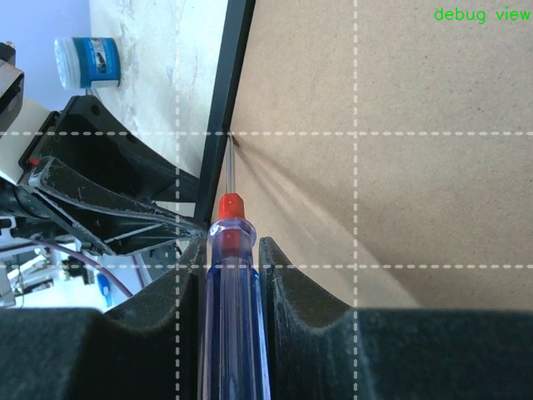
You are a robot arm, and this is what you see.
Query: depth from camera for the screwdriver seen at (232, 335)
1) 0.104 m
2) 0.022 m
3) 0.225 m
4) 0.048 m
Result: 1
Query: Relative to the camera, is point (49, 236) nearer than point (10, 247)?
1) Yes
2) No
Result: 1
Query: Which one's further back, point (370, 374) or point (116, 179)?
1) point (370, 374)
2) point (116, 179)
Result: 2
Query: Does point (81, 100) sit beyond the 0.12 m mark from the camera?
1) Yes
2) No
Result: 1
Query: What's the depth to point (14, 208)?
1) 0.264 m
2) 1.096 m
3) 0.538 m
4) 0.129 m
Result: 1
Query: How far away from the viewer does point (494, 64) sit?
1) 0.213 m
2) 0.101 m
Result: 2
